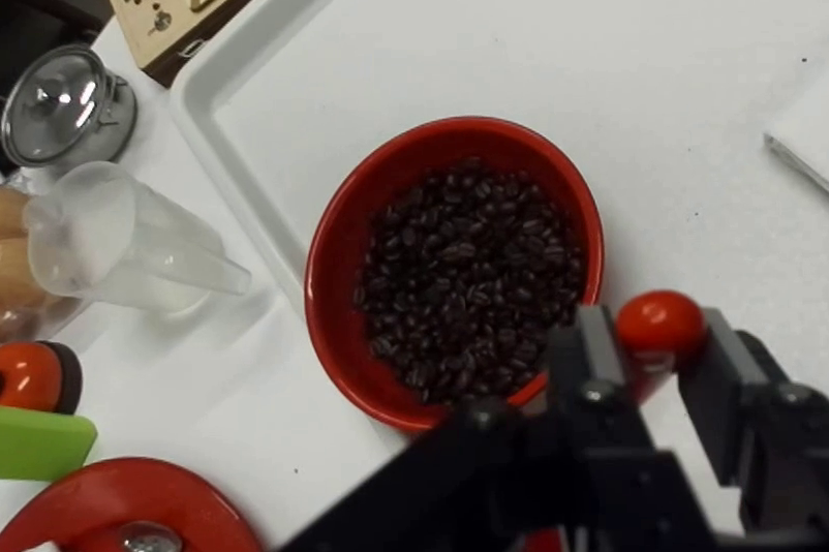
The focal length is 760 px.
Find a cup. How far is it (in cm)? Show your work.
Location: (122, 248)
Edge pixels: (127, 305), (146, 185)
Size in the image = √((146 − 127)² + (305 − 185)²) = 121 px
Actual size ≈ 7.0 cm
Depth = focal length × actual size / size in the image = 760 × 7.0 / 121 = 44.0 cm
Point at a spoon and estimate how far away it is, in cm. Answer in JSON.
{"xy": [155, 545], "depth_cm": 44.6}
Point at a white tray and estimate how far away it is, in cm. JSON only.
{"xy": [623, 23], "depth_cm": 44.5}
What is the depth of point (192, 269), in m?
0.42
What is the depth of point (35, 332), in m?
0.53
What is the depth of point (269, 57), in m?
0.54
